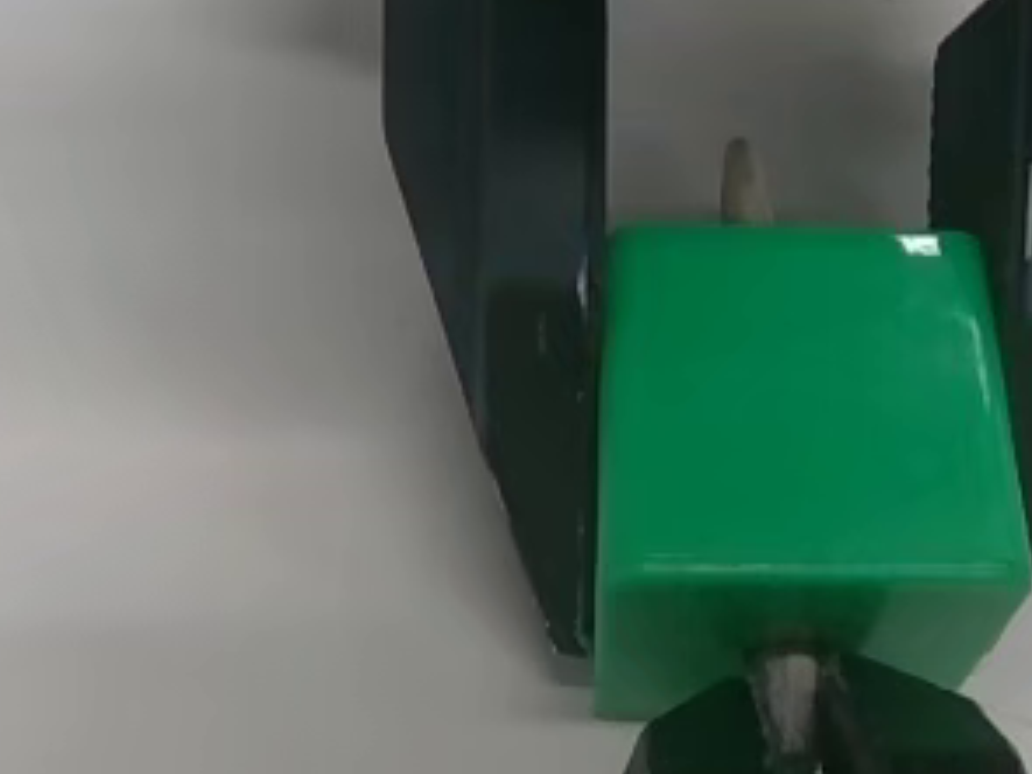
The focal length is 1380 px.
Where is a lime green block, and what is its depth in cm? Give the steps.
Position in the image: (806, 436)
Endpoints: (599, 471), (1016, 471)
Size in the image = 1016 − 599 = 417 px
True size ≈ 2.8 cm
Distance = focal length × true size ÷ size in the image = 1380 × 2.8 ÷ 417 = 9.3 cm
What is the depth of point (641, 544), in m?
0.090
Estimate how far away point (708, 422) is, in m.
0.094
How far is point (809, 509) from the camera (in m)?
0.092
